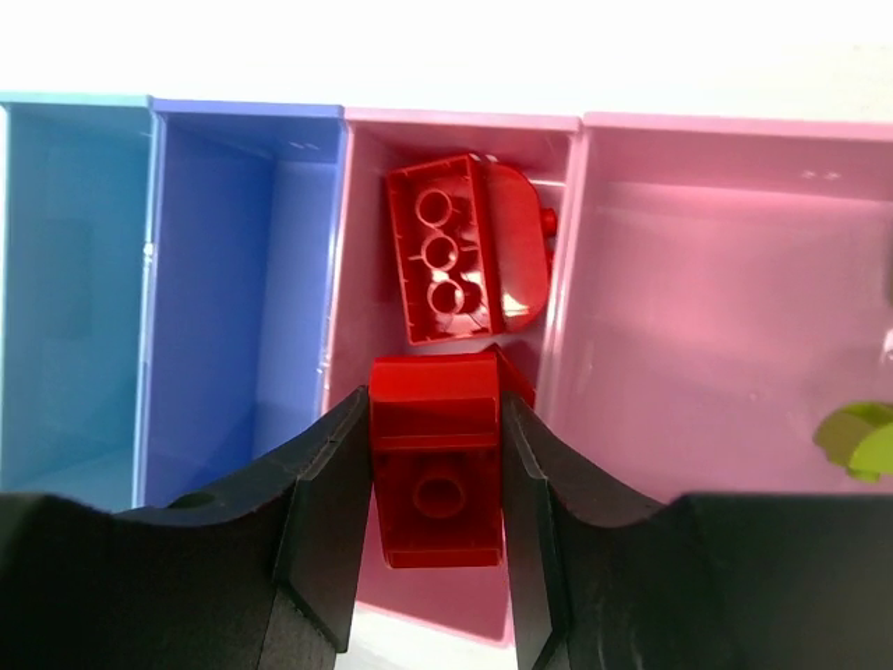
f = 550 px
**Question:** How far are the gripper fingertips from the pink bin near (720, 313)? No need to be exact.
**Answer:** About 0.13 m

